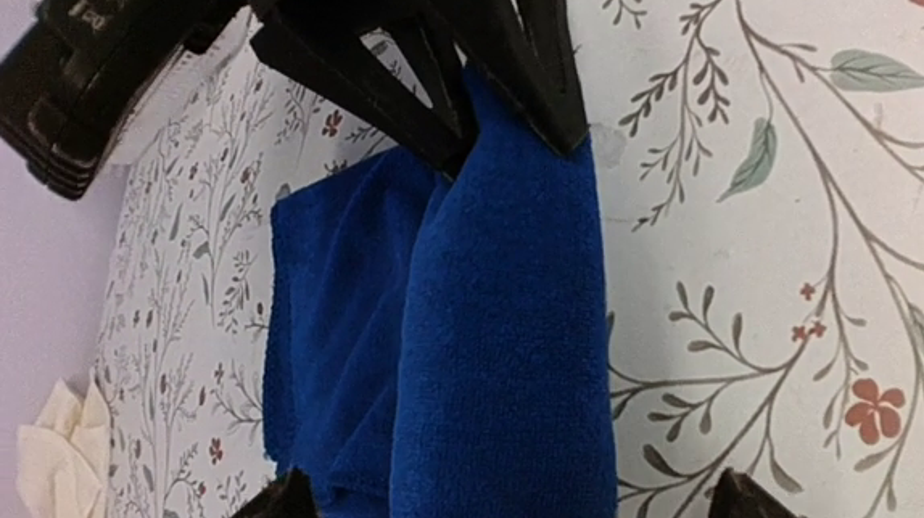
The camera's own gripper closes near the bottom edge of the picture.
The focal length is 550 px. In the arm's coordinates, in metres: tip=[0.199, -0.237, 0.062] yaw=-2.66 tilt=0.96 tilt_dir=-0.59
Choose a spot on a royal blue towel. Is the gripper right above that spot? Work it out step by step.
Royal blue towel: at (503, 481)
Spot straight below the gripper: (572, 493)
Error right in the image ≈ -0.011 m
Error up in the image ≈ 0.003 m
Image right, in the arm's axes = (cos(yaw), sin(yaw)) = (cos(-2.66), sin(-2.66)) = (-0.886, -0.463)
Image up, in the arm's axes = (-sin(yaw), cos(yaw)) = (0.463, -0.886)
Move = error right × image right + error up × image up = -0.011 × (-0.886, -0.463) + 0.003 × (0.463, -0.886) = (0.011, 0.002) m
New position = tip + move = (0.199, -0.237) + (0.011, 0.002) = (0.210, -0.235) m
Distance to move = √(0.011² + 0.002²) = 0.011 m
Lined up (within 0.02 m)? 0.011 < 0.02, so yes
